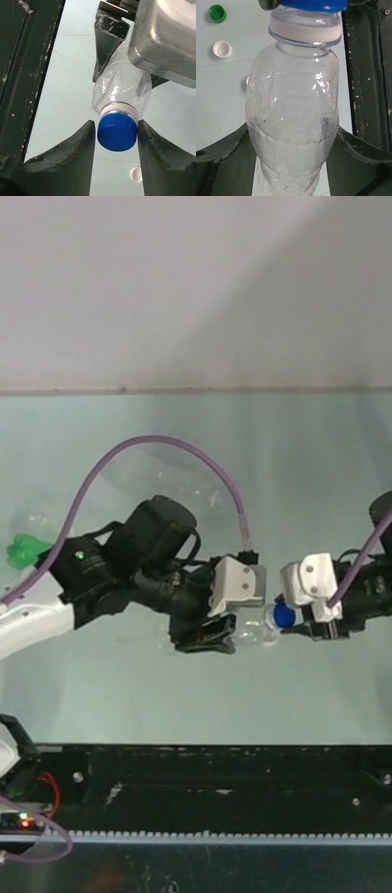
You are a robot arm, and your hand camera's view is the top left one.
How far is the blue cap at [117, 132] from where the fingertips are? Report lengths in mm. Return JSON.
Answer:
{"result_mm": 17}
